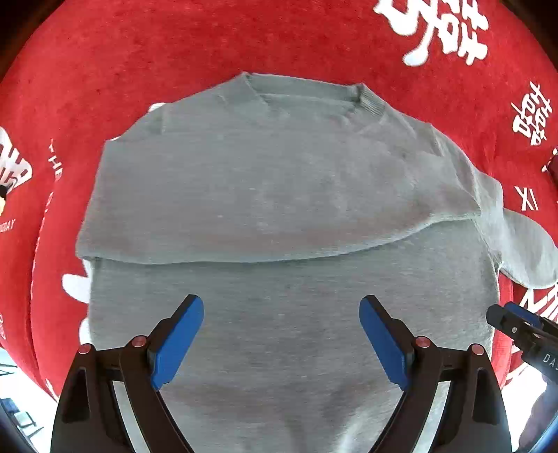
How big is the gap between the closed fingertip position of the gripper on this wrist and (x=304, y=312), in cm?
2.5

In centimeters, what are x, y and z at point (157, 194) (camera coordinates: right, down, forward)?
(-11.4, -4.1, 17.4)

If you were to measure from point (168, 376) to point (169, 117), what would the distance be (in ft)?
0.874

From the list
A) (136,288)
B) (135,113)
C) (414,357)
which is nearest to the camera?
(414,357)

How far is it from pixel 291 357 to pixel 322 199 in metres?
0.125

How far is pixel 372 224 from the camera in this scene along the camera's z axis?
0.172m

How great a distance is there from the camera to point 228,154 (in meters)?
0.197

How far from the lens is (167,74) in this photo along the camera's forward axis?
167mm

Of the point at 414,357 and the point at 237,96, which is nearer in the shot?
the point at 414,357

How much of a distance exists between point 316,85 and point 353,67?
51 mm

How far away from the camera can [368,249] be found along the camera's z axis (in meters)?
0.166

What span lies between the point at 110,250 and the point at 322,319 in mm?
187

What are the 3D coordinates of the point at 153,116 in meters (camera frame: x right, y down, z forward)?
(-0.161, -0.156, 0.207)

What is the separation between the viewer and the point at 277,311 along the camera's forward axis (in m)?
0.138

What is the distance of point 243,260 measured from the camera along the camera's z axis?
147 millimetres

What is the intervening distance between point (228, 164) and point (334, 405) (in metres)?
0.226

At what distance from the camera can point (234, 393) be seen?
124 millimetres

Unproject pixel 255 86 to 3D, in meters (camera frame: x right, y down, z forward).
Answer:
(-0.028, -0.174, 0.200)

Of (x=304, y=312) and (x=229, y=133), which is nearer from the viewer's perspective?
(x=304, y=312)

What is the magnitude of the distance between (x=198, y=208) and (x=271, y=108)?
0.481ft

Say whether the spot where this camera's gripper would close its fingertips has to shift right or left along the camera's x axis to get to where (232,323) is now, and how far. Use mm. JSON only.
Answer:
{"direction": "left", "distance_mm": 31}

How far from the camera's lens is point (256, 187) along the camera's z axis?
0.570 feet

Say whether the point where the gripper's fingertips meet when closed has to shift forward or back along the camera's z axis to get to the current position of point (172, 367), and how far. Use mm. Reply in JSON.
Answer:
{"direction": "back", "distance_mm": 61}

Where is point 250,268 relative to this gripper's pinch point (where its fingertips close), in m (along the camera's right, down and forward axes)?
(-0.020, -0.014, 0.014)

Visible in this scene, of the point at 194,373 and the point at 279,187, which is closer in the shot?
the point at 194,373

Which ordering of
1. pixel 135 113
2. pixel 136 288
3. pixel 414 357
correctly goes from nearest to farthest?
1. pixel 414 357
2. pixel 136 288
3. pixel 135 113

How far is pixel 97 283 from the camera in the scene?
13.8 centimetres
